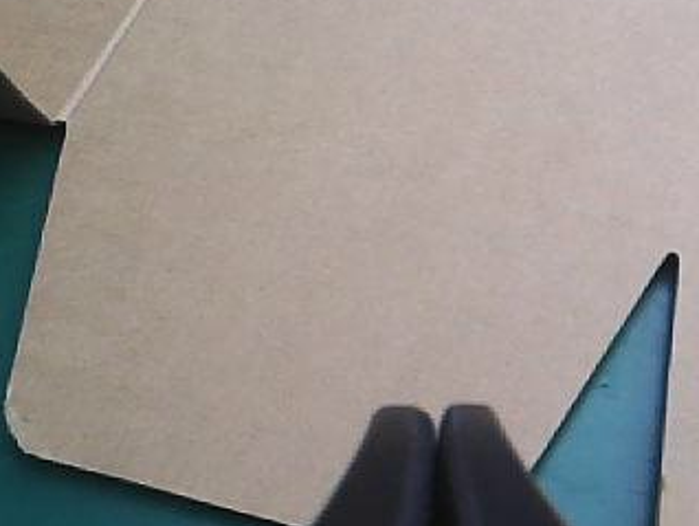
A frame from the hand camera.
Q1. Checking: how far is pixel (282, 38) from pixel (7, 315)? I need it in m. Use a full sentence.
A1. The estimated distance from pixel (7, 315) to pixel (282, 38) is 0.111 m.

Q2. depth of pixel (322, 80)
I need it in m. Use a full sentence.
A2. Pixel (322, 80) lies at roughly 0.313 m from the camera.

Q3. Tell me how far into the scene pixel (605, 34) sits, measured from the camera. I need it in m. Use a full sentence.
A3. From the lens, pixel (605, 34) is about 0.315 m away.

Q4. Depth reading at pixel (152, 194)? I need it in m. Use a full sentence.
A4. From the viewpoint of this photo, pixel (152, 194) is 0.294 m away.

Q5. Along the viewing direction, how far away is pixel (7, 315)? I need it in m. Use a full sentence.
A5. In this image, the depth of pixel (7, 315) is roughly 0.285 m.

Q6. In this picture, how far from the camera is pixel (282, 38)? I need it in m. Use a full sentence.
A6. The range from the camera to pixel (282, 38) is 0.323 m.

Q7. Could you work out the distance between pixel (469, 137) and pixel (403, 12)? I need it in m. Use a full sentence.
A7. The estimated distance from pixel (403, 12) to pixel (469, 137) is 0.054 m.

